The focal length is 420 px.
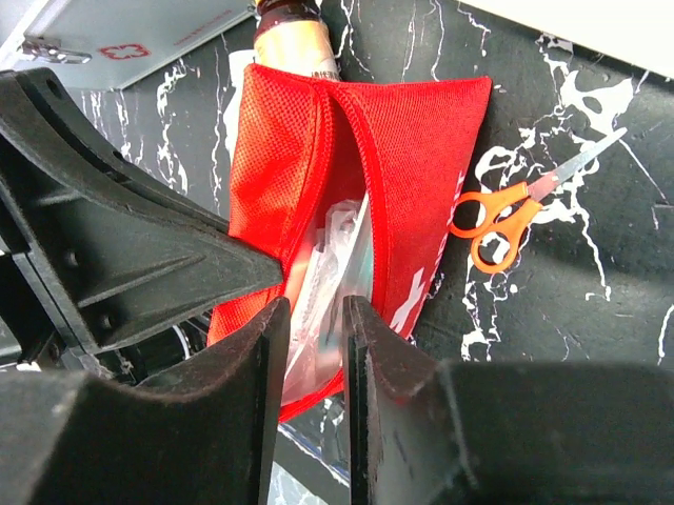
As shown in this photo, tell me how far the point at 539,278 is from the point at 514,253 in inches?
0.72

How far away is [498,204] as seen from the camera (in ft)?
0.69

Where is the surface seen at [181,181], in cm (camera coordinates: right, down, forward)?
(-15.2, -7.3, 40.2)

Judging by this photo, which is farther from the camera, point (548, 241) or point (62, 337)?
point (548, 241)

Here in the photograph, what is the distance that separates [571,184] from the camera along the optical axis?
7.46 inches

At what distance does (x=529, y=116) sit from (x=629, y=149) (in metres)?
0.04

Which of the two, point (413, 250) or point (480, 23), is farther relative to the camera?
point (480, 23)

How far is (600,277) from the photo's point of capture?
7.55 inches

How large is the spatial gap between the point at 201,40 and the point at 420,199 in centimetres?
26.1

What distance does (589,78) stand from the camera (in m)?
0.17

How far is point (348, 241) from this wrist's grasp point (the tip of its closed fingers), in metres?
0.03

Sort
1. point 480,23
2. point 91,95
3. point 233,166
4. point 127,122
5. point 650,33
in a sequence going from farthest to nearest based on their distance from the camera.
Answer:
1. point 91,95
2. point 127,122
3. point 480,23
4. point 650,33
5. point 233,166

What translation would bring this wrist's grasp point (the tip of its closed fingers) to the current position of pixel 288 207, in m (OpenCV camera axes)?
(-0.009, -0.034, -0.003)

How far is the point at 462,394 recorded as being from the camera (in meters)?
0.03

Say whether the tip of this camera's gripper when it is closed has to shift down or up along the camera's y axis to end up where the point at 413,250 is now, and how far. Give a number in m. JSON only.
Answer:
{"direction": "up", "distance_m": 0.019}

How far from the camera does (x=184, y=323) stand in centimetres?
45.5

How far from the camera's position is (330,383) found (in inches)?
7.82

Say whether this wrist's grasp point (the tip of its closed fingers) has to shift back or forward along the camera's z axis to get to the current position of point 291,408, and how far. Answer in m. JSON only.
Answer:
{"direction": "forward", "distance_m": 0.044}

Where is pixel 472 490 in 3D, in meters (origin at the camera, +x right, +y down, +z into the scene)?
(0.009, 0.016, 0.029)

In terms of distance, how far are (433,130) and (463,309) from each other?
12.1 centimetres

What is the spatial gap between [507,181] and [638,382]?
0.627 ft

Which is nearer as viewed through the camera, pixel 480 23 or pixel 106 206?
pixel 106 206

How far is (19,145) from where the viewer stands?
0.12 meters

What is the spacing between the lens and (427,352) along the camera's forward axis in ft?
0.87

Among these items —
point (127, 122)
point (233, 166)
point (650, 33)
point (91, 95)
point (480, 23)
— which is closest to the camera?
point (233, 166)

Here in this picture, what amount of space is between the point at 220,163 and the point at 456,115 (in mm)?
238

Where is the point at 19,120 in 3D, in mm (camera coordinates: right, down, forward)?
(-96, -41, 124)
